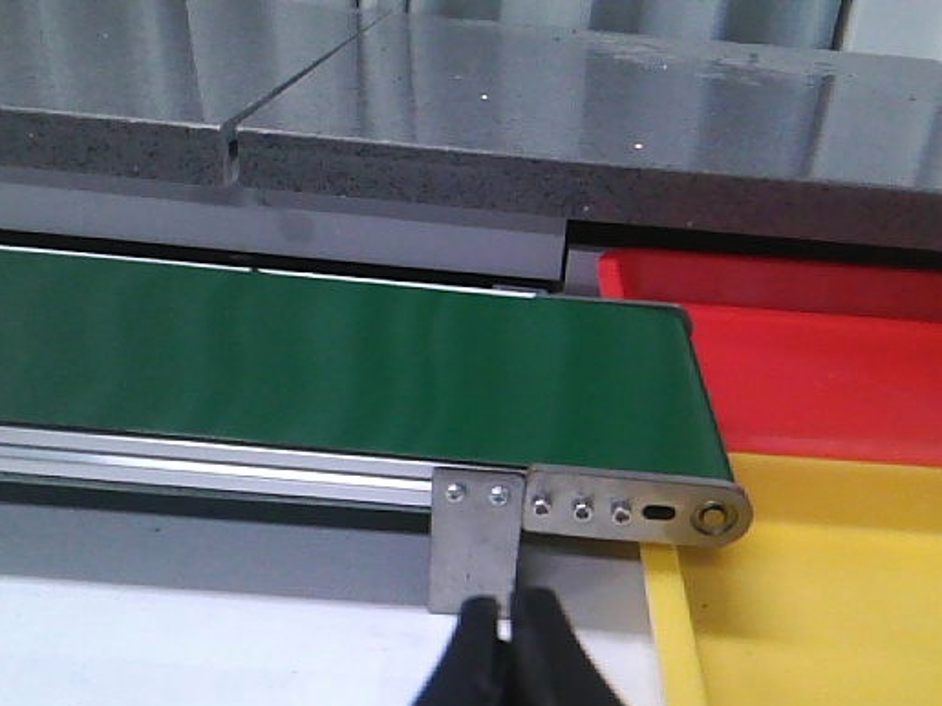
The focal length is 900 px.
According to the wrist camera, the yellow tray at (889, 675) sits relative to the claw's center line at 5.4 inches down.
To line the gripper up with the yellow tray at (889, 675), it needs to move 5.5 inches to the right.
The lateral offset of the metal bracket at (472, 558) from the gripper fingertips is 0.6 inches to the left.
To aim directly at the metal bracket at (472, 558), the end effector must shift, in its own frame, down.
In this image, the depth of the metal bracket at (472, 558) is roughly 13.3 inches.
